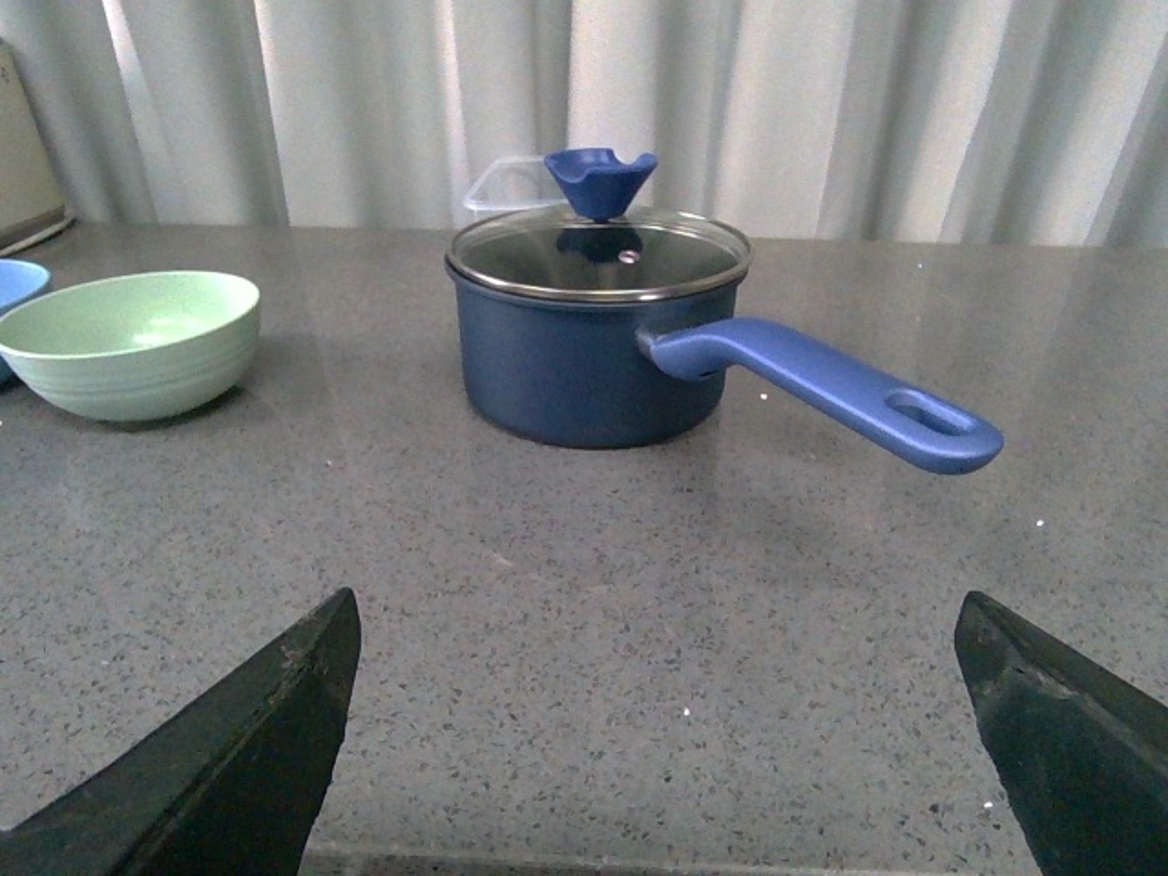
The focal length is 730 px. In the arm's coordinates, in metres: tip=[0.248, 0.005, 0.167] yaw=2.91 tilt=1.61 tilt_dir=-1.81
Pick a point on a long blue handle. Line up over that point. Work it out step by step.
Long blue handle: at (915, 424)
Where the gripper would land: below the picture
Gap right in the picture ≈ 0.094 m
Gap up in the picture ≈ 0.124 m
Picture right, in the arm's axes = (cos(yaw), sin(yaw)) = (cos(2.91), sin(2.91)) = (-0.973, 0.230)
Picture up, in the arm's axes = (-sin(yaw), cos(yaw)) = (-0.230, -0.973)
Move = gap right × picture right + gap up × picture up = 0.094 × (-0.973, 0.230) + 0.124 × (-0.230, -0.973) = (-0.120, -0.099) m
New position = tip + move = (0.248, 0.005) + (-0.120, -0.099) = (0.128, -0.094) m
Distance to move = √((-0.120)² + (-0.099)²) = 0.156 m
Already lined up (within 0.02 m)? 0.156 ≥ 0.02, so no
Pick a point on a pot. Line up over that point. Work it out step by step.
Pot: at (603, 336)
Where the gripper would land: below the picture
Gap right in the picture ≈ -0.001 m
Gap up in the picture ≈ 0.261 m
Picture right, in the arm's axes = (cos(yaw), sin(yaw)) = (cos(2.91), sin(2.91)) = (-0.973, 0.230)
Picture up, in the arm's axes = (-sin(yaw), cos(yaw)) = (-0.230, -0.973)
Move = gap right × picture right + gap up × picture up = -0.001 × (-0.973, 0.230) + 0.261 × (-0.230, -0.973) = (-0.059, -0.254) m
New position = tip + move = (0.248, 0.005) + (-0.059, -0.254) = (0.189, -0.249) m
Distance to move = √((-0.059)² + (-0.254)²) = 0.261 m
Already lined up (within 0.02 m)? 0.261 ≥ 0.02, so no
